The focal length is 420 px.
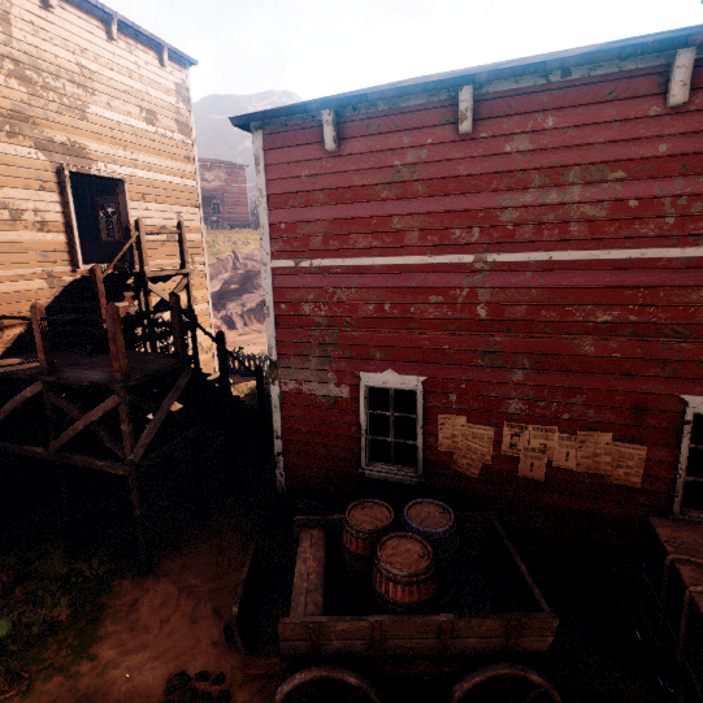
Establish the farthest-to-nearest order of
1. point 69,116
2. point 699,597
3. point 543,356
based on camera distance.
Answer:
point 69,116 > point 543,356 > point 699,597

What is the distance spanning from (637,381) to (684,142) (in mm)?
2712

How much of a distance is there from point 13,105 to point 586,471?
11.9 metres

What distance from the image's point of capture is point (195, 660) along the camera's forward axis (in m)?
5.59

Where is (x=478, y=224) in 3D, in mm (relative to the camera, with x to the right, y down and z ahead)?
(1623, -1658, 5370)

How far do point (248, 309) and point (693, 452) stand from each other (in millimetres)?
25499

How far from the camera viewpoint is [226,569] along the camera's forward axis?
23.3 feet

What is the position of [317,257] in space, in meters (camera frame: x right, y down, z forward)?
(-0.52, -1.42, 6.14)

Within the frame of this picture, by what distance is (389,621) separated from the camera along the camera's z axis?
4278 millimetres

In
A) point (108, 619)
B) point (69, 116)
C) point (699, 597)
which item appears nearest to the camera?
point (699, 597)

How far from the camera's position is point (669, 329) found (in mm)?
5084

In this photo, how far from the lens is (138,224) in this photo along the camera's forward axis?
8526 millimetres

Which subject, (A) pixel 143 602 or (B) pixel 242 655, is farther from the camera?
(A) pixel 143 602

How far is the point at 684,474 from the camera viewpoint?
17.7ft

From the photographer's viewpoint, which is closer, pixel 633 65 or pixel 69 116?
pixel 633 65

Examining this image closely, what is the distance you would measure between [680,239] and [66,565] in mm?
10214

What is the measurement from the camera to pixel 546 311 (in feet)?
17.8

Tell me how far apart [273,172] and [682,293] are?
5432mm

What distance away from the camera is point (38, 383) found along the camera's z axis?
664 cm

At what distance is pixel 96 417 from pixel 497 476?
6.10 metres

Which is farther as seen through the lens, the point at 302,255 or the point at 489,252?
the point at 302,255

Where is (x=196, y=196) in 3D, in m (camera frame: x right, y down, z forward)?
(-5.08, -5.10, 13.04)

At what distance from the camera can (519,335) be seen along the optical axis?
18.3 feet
